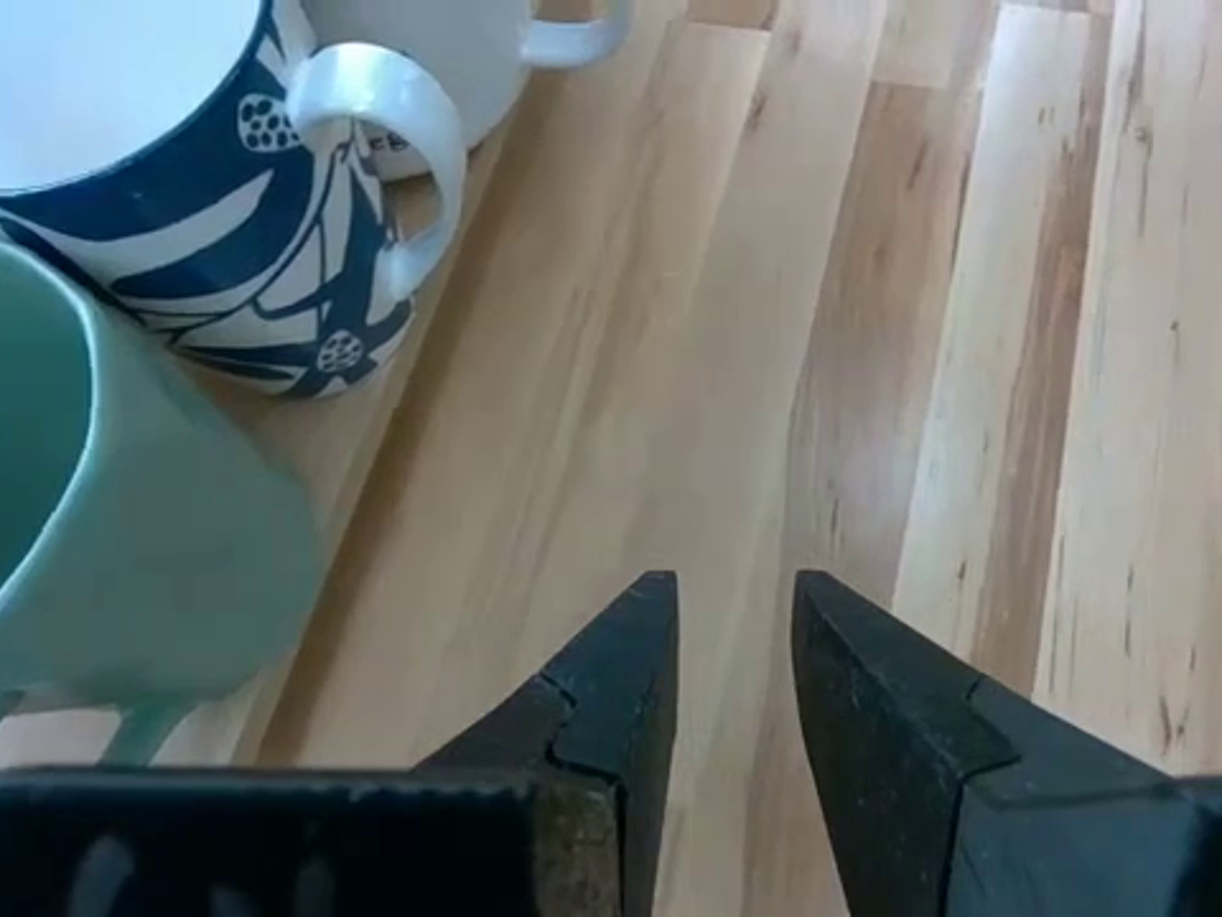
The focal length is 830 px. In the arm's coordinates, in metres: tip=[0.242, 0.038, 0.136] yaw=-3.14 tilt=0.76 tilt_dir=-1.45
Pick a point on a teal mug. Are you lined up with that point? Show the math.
Teal mug: at (26, 485)
Where the gripper would land if lowered straight down: (762, 727)
Error right in the picture ≈ -0.179 m
Error up in the picture ≈ 0.050 m
Picture right, in the arm's axes = (cos(yaw), sin(yaw)) = (cos(-3.14), sin(-3.14)) = (-1.000, -0.002)
Picture up, in the arm's axes = (-sin(yaw), cos(yaw)) = (0.002, -1.000)
Move = error right · picture right + error up · picture up = -0.179 · (-1.000, -0.002) + 0.050 · (0.002, -1.000) = (0.179, -0.050) m
New position = tip + move = (0.242, 0.038) + (0.179, -0.050) = (0.421, -0.012) m
Length of the move = √(0.179² + (-0.050)²) = 0.186 m
Lined up (within 0.02 m)? 0.186 ≥ 0.02, so no
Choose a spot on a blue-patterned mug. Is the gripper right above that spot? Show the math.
Blue-patterned mug: at (131, 154)
Where the gripper would land if lowered straight down: (762, 727)
Error right in the picture ≈ -0.108 m
Error up in the picture ≈ 0.085 m
Picture right, in the arm's axes = (cos(yaw), sin(yaw)) = (cos(-3.14), sin(-3.14)) = (-1.000, -0.002)
Picture up, in the arm's axes = (-sin(yaw), cos(yaw)) = (0.002, -1.000)
Move = error right · picture right + error up · picture up = -0.108 · (-1.000, -0.002) + 0.085 · (0.002, -1.000) = (0.108, -0.085) m
New position = tip + move = (0.242, 0.038) + (0.108, -0.085) = (0.350, -0.047) m
Length of the move = √(0.108² + (-0.085)²) = 0.137 m
Lined up (within 0.02 m)? 0.137 ≥ 0.02, so no
